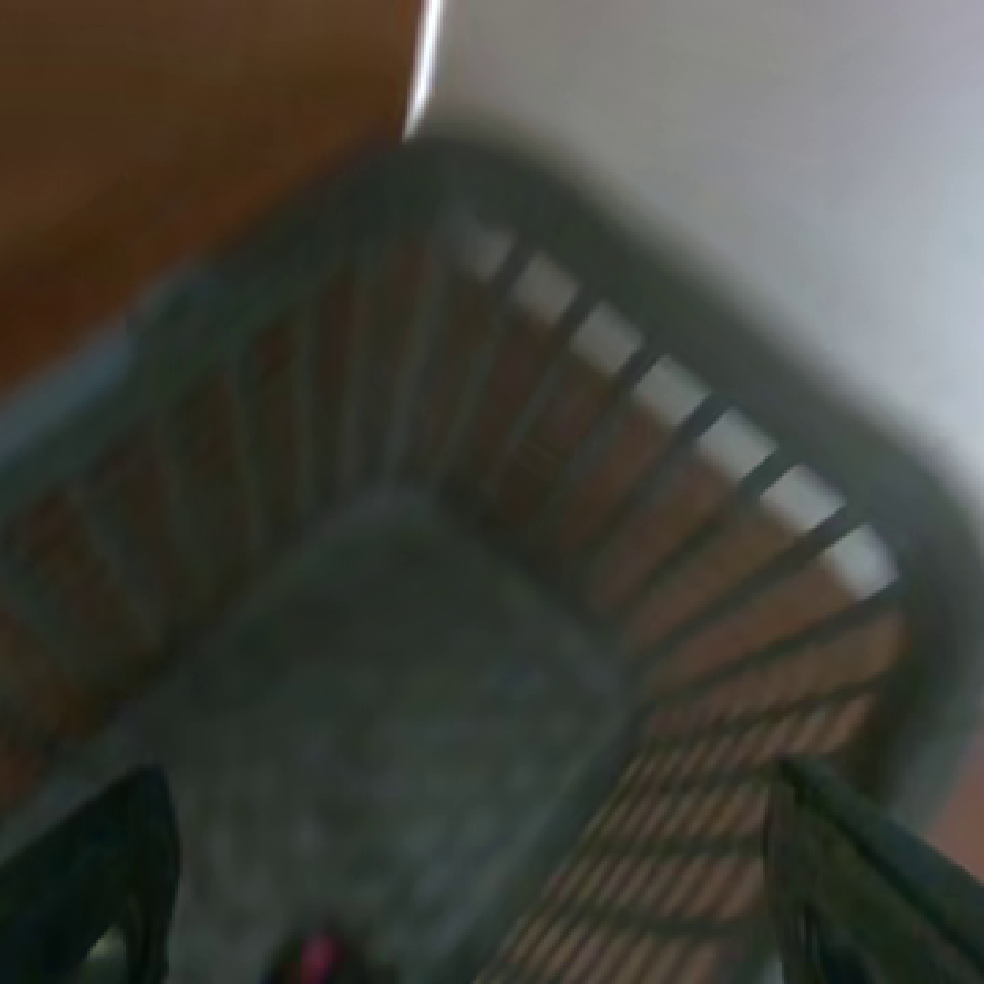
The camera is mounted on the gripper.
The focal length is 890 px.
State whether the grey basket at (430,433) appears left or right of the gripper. Left
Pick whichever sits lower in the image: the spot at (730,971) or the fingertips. The spot at (730,971)
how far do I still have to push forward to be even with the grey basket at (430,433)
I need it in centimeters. 40.2 cm
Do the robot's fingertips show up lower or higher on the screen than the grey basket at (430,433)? Lower
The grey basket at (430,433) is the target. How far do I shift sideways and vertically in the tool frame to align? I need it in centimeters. Left 2.8 cm, down 12.1 cm
